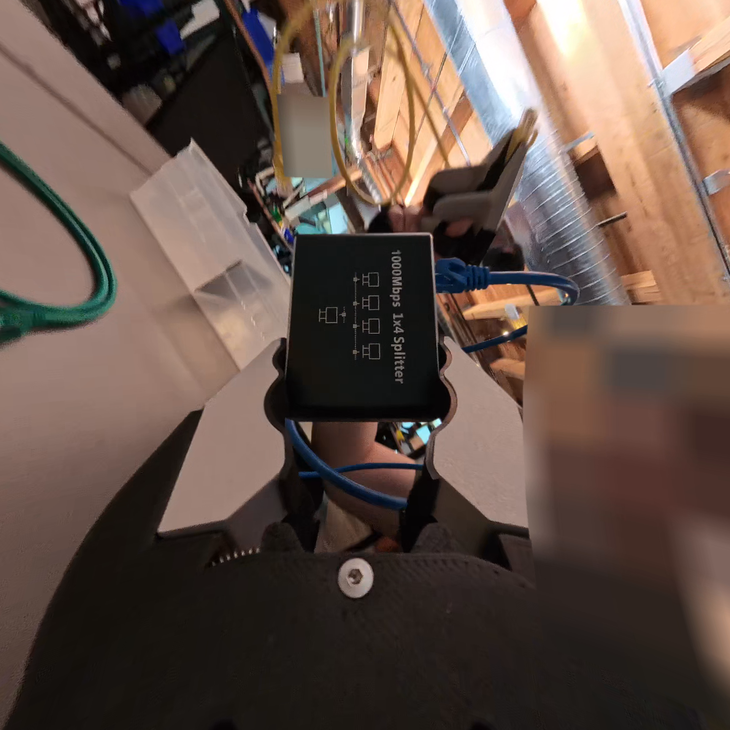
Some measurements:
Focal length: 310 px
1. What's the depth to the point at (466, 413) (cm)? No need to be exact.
9 cm
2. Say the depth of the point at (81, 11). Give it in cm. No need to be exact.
169 cm
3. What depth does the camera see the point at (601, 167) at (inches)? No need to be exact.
105 in
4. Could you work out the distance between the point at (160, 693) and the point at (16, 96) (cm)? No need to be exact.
45 cm
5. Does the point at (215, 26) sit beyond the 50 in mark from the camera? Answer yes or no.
Yes
